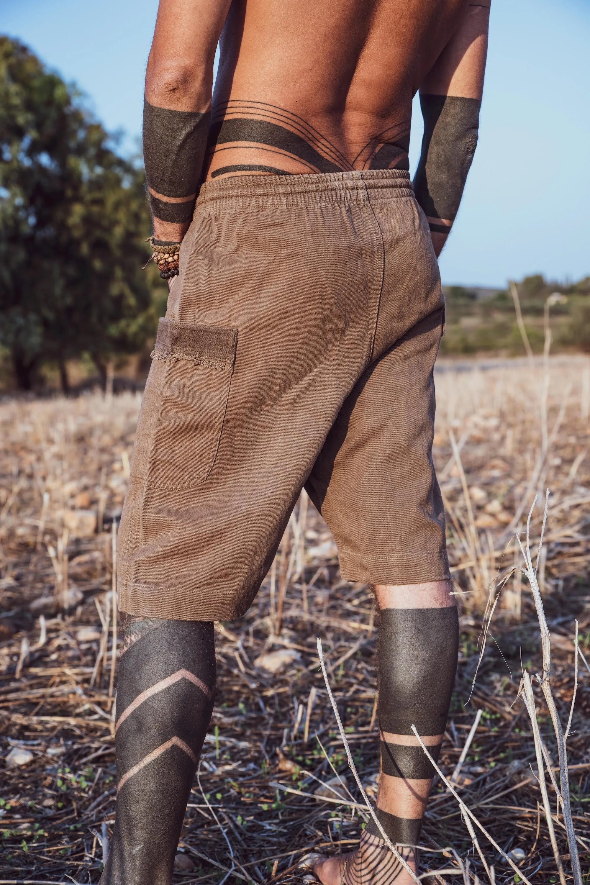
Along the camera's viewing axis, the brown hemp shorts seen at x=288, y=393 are 5 ft out.
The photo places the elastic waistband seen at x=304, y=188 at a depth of 5 ft.
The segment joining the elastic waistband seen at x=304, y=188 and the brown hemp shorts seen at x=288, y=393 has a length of 1 ft.
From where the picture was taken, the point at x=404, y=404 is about 5 ft away.
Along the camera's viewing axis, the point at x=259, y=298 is 5 ft out.
